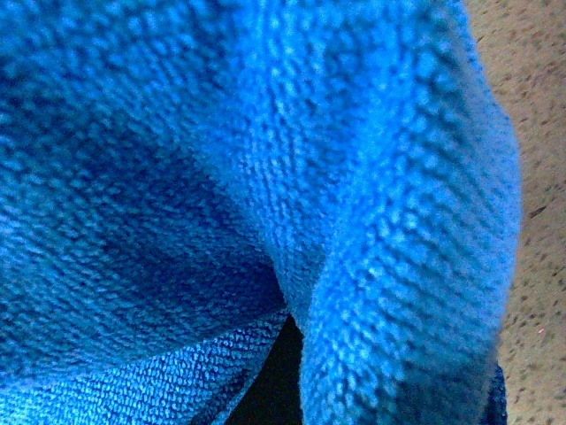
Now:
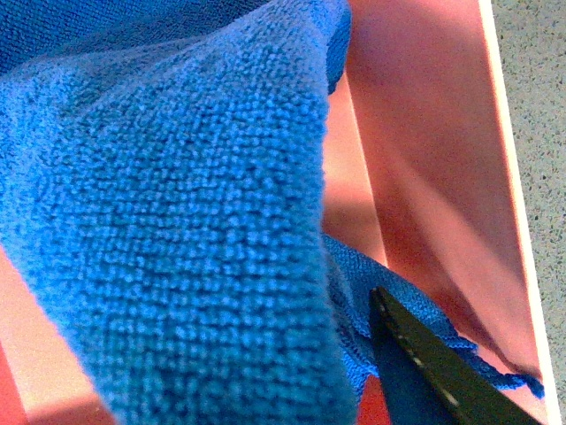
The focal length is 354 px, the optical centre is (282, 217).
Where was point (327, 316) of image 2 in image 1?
on the gripper
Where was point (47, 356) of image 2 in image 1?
out of view
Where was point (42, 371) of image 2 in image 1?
out of view
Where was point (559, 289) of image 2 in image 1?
out of view
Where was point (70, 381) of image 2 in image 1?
out of view
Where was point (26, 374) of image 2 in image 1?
out of view
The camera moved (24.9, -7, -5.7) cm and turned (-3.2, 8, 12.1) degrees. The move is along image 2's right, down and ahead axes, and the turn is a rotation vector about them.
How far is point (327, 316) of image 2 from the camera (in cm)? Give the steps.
Match in image 1: it moves with the camera, so can't triangulate
Estimated depth ≈ 6.0 cm
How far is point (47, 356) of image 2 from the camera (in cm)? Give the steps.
Match in image 1: out of view, so can't triangulate
Estimated depth ≈ 19.8 cm
